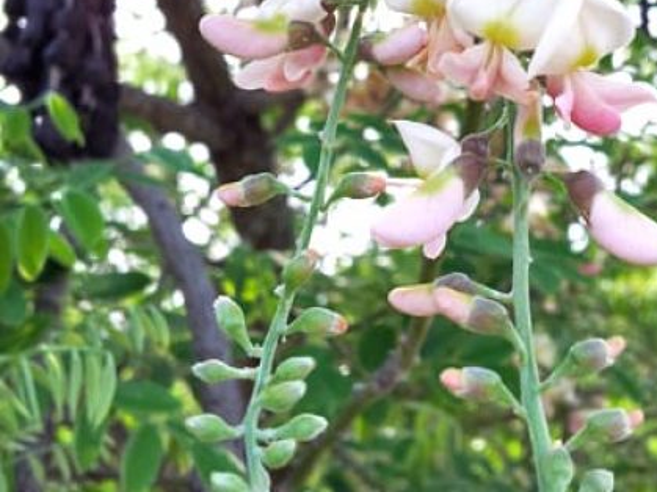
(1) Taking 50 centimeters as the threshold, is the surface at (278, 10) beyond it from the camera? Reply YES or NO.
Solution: NO.
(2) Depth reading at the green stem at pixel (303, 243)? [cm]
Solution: 35.2
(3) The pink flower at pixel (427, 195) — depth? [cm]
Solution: 34.1
